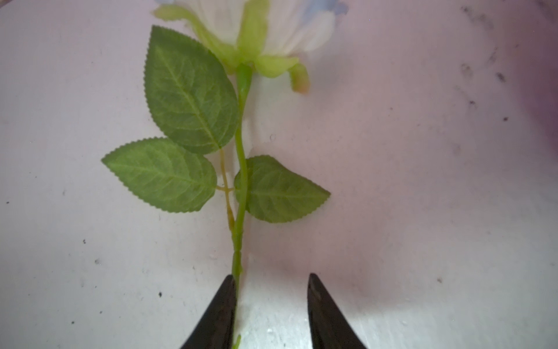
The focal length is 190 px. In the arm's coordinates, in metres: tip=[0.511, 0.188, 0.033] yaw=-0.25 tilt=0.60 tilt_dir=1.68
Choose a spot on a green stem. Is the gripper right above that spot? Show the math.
Green stem: at (245, 70)
Going straight down, the gripper lands at: (271, 273)
Gap right in the image ≈ -0.008 m
Gap up in the image ≈ 0.097 m
Image right, in the arm's axes = (cos(yaw), sin(yaw)) = (cos(-0.25), sin(-0.25)) = (0.969, -0.247)
Image up, in the arm's axes = (-sin(yaw), cos(yaw)) = (0.247, 0.969)
Move = gap right · image right + gap up · image up = -0.008 · (0.969, -0.247) + 0.097 · (0.247, 0.969) = (0.016, 0.096) m
Goal = tip + move = (0.511, 0.188) + (0.016, 0.096) = (0.527, 0.284) m
Length of the move = √(0.016² + 0.096²) = 0.097 m
Lined up (within 0.02 m)? 0.097 ≥ 0.02, so no
